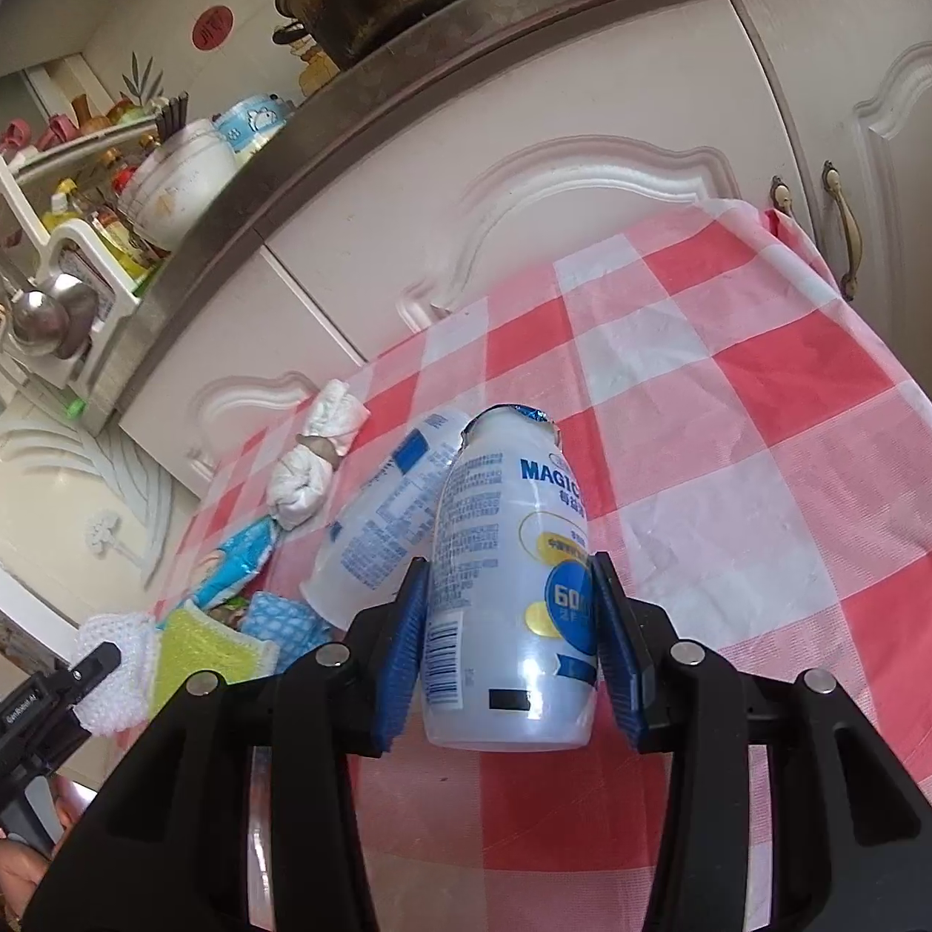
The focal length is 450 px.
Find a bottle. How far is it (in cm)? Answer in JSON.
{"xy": [510, 676], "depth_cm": 8.3}
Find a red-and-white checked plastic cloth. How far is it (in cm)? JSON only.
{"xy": [774, 485], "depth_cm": 12.3}
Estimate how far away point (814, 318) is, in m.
0.15
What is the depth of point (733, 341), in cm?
16.9
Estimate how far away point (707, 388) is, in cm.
16.2
